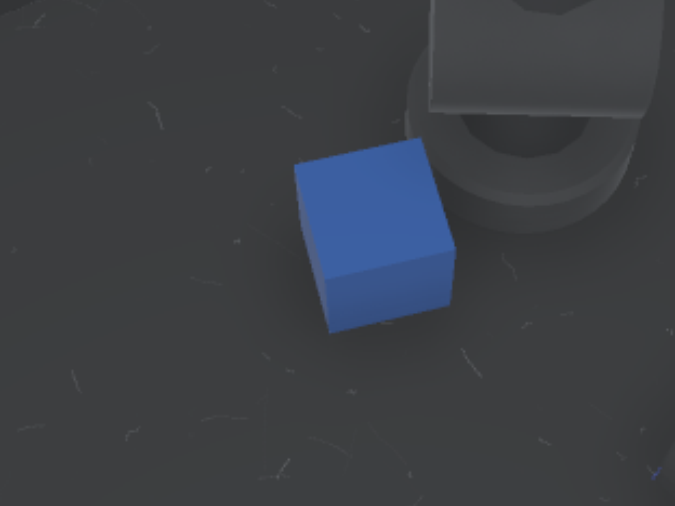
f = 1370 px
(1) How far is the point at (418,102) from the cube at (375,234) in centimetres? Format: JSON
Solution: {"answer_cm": 8.7}
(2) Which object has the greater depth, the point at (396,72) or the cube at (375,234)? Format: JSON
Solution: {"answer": "point at (396,72)"}
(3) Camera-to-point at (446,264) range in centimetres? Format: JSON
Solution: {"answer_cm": 59.9}
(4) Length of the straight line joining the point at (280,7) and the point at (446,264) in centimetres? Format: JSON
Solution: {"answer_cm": 19.2}
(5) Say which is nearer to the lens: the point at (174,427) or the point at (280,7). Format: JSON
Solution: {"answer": "point at (174,427)"}
